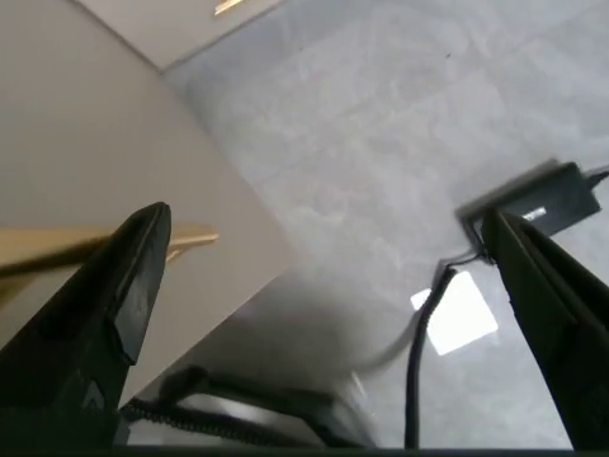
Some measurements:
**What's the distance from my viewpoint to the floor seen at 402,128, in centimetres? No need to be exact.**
73 cm

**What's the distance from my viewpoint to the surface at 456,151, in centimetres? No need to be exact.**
72 cm

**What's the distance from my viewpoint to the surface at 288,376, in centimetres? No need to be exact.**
79 cm

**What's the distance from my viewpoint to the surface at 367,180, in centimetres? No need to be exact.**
74 cm

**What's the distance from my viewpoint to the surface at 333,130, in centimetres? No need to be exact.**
74 cm

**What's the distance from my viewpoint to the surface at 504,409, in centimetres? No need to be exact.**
77 cm

